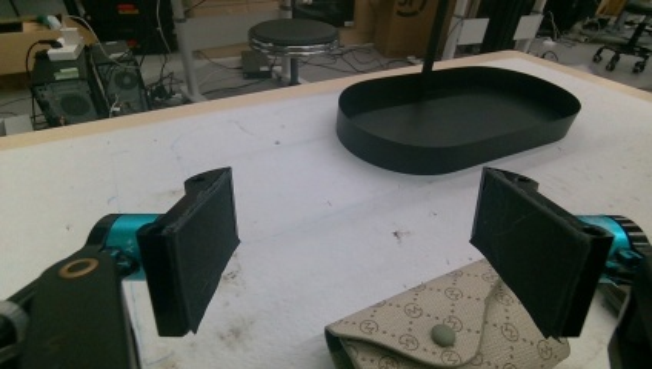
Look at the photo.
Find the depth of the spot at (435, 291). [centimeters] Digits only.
17.2
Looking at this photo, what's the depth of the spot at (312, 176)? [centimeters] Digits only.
29.4
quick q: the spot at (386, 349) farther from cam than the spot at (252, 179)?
No.
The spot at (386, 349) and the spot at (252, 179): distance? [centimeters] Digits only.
18.1
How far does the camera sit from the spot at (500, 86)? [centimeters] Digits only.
46.1
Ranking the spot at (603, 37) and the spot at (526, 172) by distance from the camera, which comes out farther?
spot at (603, 37)
